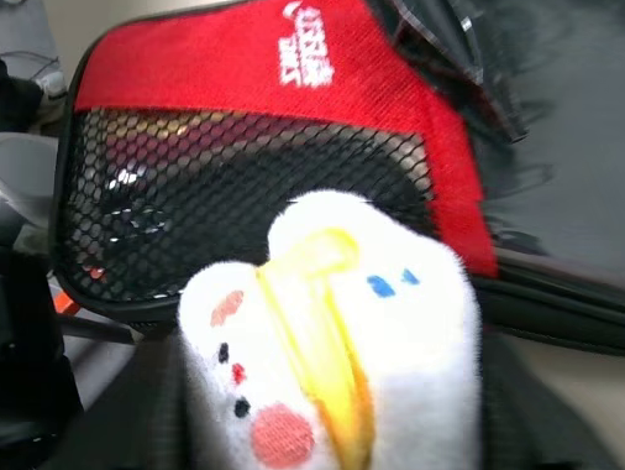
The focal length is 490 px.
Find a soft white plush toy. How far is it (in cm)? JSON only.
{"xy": [332, 388], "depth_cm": 6.9}
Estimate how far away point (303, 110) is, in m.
0.12
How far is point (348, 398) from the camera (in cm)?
6.9
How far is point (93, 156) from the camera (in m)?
0.14
